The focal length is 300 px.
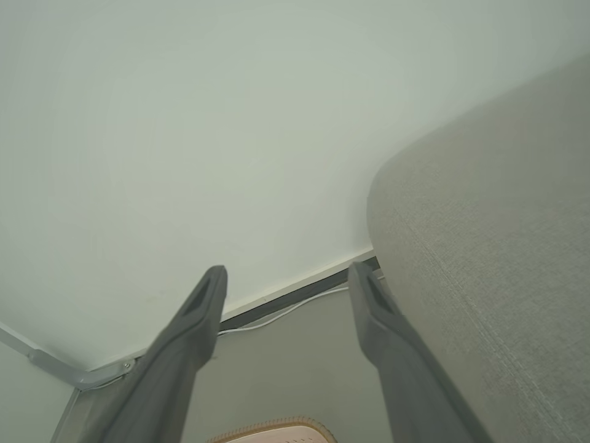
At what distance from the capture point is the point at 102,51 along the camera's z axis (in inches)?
18.89

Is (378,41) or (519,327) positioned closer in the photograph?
(519,327)

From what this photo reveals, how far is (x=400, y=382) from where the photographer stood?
0.223 feet

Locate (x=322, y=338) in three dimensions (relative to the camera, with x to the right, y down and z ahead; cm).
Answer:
(6.2, 27.1, 68.7)

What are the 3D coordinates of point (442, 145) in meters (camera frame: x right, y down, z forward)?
(0.189, -0.097, 0.406)

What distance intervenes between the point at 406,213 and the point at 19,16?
2.047 feet

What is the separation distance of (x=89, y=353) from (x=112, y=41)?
0.833 meters

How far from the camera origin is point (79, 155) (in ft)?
1.826

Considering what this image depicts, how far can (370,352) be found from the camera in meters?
0.086

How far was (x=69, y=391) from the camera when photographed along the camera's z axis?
2.662 ft

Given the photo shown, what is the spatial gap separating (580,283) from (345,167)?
0.470 meters

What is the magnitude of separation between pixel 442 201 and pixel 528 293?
0.136 metres

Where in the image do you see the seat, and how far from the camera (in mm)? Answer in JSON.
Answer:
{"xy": [536, 245], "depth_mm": 230}

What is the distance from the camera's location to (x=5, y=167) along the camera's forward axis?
21.61 inches

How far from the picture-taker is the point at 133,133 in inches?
21.65

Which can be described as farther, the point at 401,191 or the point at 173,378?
the point at 401,191

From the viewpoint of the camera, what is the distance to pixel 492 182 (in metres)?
0.301

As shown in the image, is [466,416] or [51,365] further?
[51,365]
